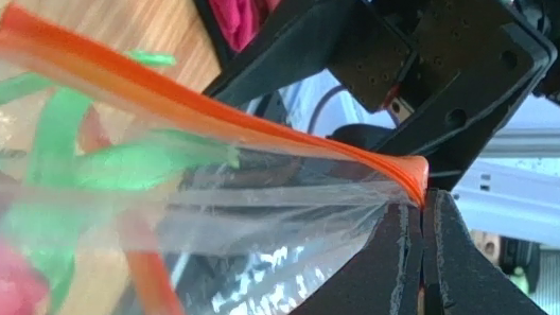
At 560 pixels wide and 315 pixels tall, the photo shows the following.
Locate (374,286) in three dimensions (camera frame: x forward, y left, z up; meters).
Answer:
(0.091, -0.013, -0.017)

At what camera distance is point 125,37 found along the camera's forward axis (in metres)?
0.483

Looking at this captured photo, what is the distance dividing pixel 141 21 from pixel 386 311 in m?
0.442

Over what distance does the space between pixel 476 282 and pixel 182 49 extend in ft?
1.565

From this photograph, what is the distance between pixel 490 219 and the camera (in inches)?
22.09

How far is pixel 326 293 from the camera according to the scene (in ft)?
0.296

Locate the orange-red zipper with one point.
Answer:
(200, 103)

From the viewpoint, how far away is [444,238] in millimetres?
109

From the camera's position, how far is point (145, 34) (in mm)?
503

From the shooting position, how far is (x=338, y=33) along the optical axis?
1.114 ft

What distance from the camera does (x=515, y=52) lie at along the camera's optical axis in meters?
0.261

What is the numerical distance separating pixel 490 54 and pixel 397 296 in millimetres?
201

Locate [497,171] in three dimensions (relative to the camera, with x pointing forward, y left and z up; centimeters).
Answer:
(57.4, -18.8, -1.3)

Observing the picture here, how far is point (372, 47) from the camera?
33.2 cm
